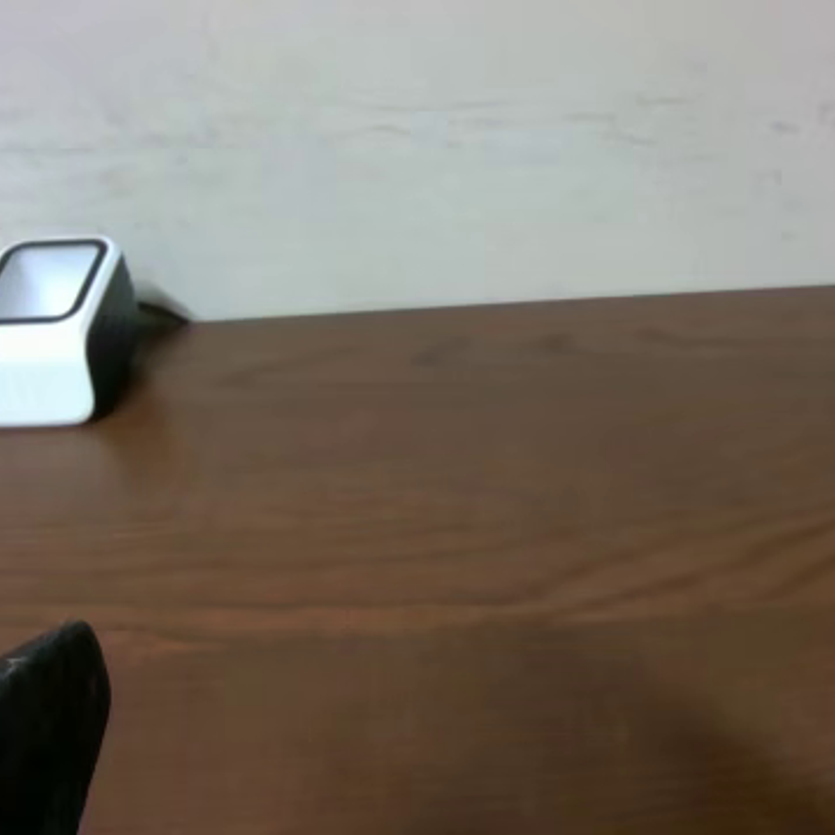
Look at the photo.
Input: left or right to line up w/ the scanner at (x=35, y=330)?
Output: left
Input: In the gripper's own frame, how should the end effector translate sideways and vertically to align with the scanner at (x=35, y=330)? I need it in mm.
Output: 266 to the left, 68 down
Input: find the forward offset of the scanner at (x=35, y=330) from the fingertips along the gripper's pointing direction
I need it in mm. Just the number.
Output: 352
